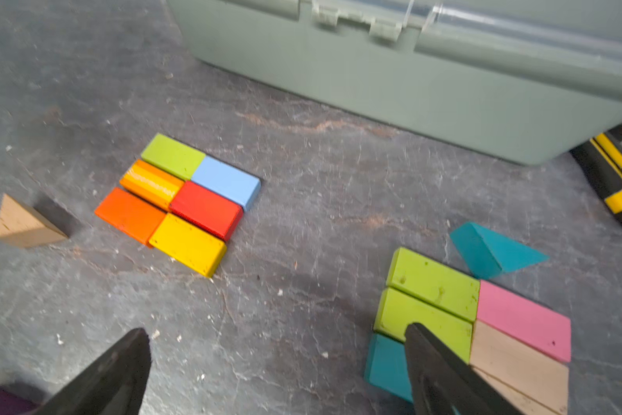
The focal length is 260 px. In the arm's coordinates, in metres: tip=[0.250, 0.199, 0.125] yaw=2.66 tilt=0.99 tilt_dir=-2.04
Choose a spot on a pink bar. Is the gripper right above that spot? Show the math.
Pink bar: pixel (540, 327)
Going straight down, the gripper lands at: (280, 357)
Offset right in the image ≈ 0.184 m
Offset up in the image ≈ 0.017 m
Image right, in the arm's axes = (cos(yaw), sin(yaw)) = (cos(2.66), sin(2.66)) = (-0.886, 0.463)
Image up, in the arm's axes = (-sin(yaw), cos(yaw)) = (-0.463, -0.886)
Move = offset right × image right + offset up × image up = 0.184 × (-0.886, 0.463) + 0.017 × (-0.463, -0.886) = (-0.171, 0.070) m
Goal = tip + move = (0.250, 0.199) + (-0.171, 0.070) = (0.079, 0.269) m
Length of the move = √((-0.171)² + 0.070²) = 0.185 m
Lined up (within 0.02 m)? 0.185 ≥ 0.02, so no
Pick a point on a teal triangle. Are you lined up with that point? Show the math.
Teal triangle: pixel (514, 256)
Going straight down, the gripper lands at: (280, 357)
Offset right in the image ≈ 0.172 m
Offset up in the image ≈ 0.061 m
Image right, in the arm's axes = (cos(yaw), sin(yaw)) = (cos(2.66), sin(2.66)) = (-0.886, 0.463)
Image up, in the arm's axes = (-sin(yaw), cos(yaw)) = (-0.463, -0.886)
Move = offset right × image right + offset up × image up = 0.172 × (-0.886, 0.463) + 0.061 × (-0.463, -0.886) = (-0.181, 0.026) m
Goal = tip + move = (0.250, 0.199) + (-0.181, 0.026) = (0.069, 0.225) m
Length of the move = √((-0.181)² + 0.026²) = 0.183 m
Lined up (within 0.02 m)? 0.183 ≥ 0.02, so no
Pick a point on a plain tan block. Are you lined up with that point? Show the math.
Plain tan block: pixel (24, 230)
Going straight down, the gripper lands at: (280, 357)
Offset right in the image ≈ -0.209 m
Offset up in the image ≈ 0.083 m
Image right, in the arm's axes = (cos(yaw), sin(yaw)) = (cos(2.66), sin(2.66)) = (-0.886, 0.463)
Image up, in the arm's axes = (-sin(yaw), cos(yaw)) = (-0.463, -0.886)
Move = offset right × image right + offset up × image up = -0.209 × (-0.886, 0.463) + 0.083 × (-0.463, -0.886) = (0.147, -0.170) m
Goal = tip + move = (0.250, 0.199) + (0.147, -0.170) = (0.397, 0.029) m
Length of the move = √(0.147² + (-0.170)²) = 0.225 m
Lined up (within 0.02 m)? 0.225 ≥ 0.02, so no
